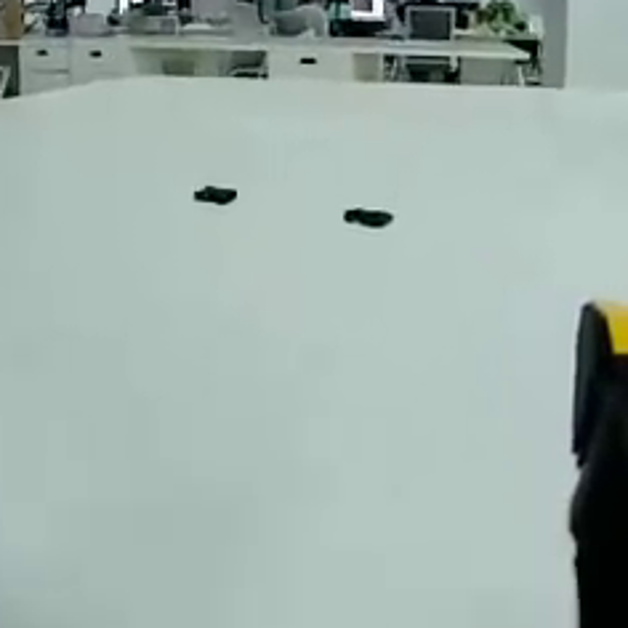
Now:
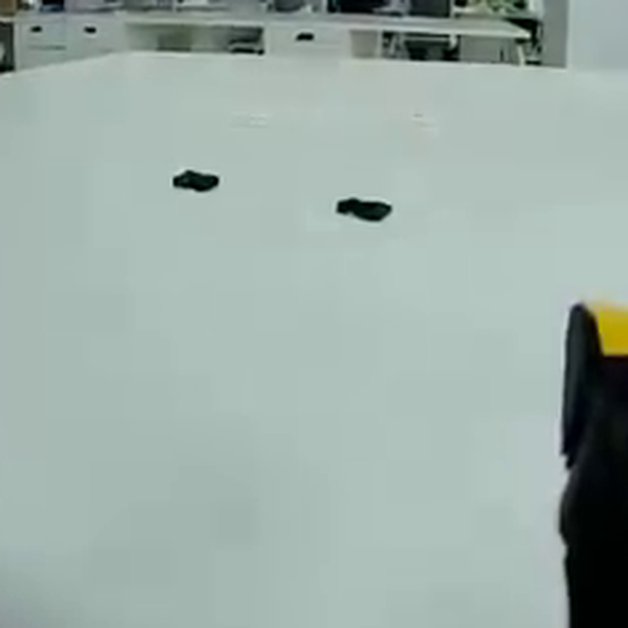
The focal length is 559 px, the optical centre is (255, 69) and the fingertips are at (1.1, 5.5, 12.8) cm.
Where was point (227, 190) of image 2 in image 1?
[238, 203]
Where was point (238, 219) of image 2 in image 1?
[243, 231]
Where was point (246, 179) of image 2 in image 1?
[253, 193]
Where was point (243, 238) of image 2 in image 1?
[248, 248]
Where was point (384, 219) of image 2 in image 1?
[386, 227]
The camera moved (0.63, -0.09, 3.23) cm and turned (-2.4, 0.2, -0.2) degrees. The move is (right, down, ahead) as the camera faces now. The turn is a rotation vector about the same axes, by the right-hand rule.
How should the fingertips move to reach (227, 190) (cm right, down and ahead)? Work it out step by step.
Same point in image 1: (238, 203)
Lens distortion: too large to triangulate
Estimated depth ≈ 37.6 cm
Right of the camera ≈ -1.9 cm
Down from the camera ≈ 8.3 cm
Offset = (right, down, depth) - fingertips = (-1.9, 8.3, 37.6) - (1.1, 5.5, 12.8) = (-3.0, 2.8, 24.8) cm
Between the fingers? no
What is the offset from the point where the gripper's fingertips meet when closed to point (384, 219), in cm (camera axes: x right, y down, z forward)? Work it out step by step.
Same point in image 1: (386, 227)
Lens distortion: too large to triangulate
Estimated depth ≈ 31.8 cm
Right of the camera ≈ 7.7 cm
Down from the camera ≈ 9.0 cm
Offset = (right, down, depth) - fingertips = (7.7, 9.0, 31.8) - (1.1, 5.5, 12.8) = (6.6, 3.5, 19.0) cm
Between the fingers? no
